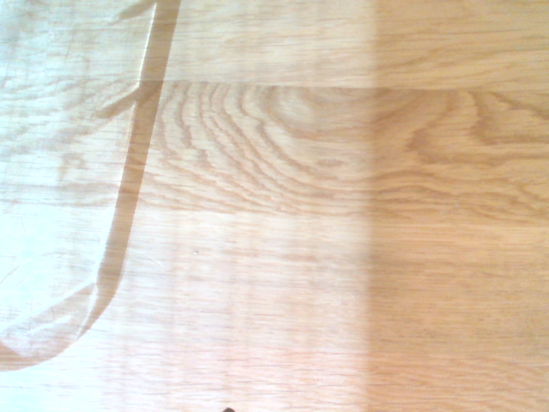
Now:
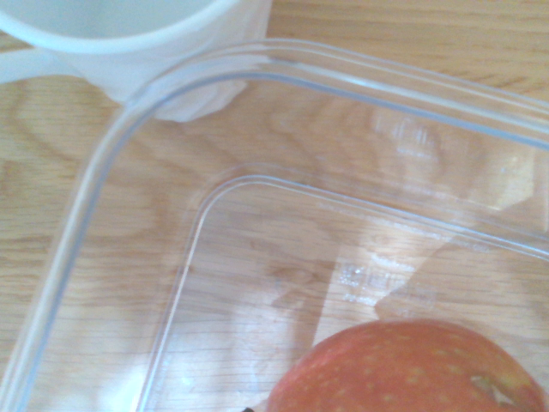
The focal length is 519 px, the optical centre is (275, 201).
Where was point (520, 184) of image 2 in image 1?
out of view
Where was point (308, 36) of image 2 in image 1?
out of view
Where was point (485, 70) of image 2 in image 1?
out of view
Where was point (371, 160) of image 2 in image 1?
out of view
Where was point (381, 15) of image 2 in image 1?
out of view
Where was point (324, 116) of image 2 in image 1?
out of view
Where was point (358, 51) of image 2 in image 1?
out of view
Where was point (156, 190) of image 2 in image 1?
out of view
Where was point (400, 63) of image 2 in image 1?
out of view
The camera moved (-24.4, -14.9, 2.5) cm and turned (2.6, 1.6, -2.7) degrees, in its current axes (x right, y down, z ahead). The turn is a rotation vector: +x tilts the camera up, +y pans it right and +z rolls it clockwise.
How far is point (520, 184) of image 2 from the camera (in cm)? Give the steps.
Match in image 1: out of view, so can't triangulate
Depth by eye ≈ 20.4 cm
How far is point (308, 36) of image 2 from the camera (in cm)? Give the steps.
Match in image 1: out of view, so can't triangulate
Depth by eye ≈ 20.7 cm
